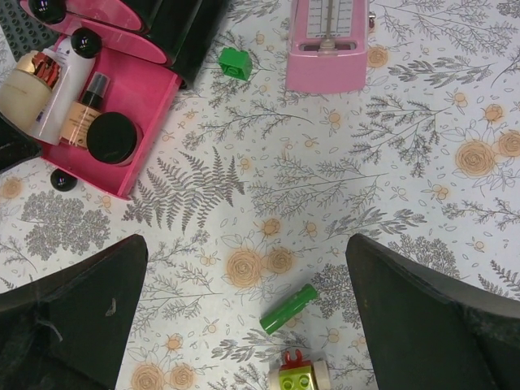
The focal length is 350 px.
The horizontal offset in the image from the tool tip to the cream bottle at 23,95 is 9.4 in to the left.
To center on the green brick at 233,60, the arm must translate left.
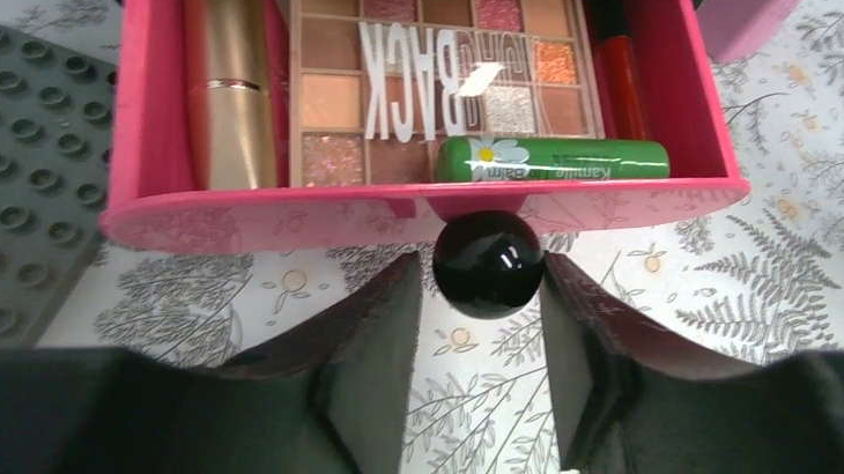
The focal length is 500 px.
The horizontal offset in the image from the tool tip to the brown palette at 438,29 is 0.5 in to the left.
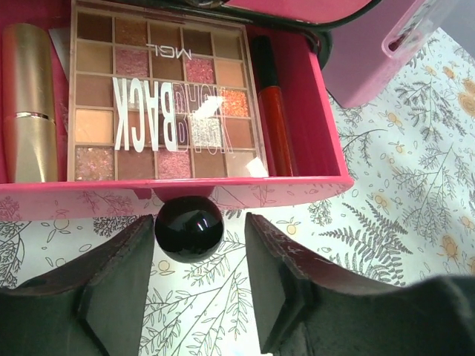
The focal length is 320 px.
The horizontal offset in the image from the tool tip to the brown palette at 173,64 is 0.6 in to the left.
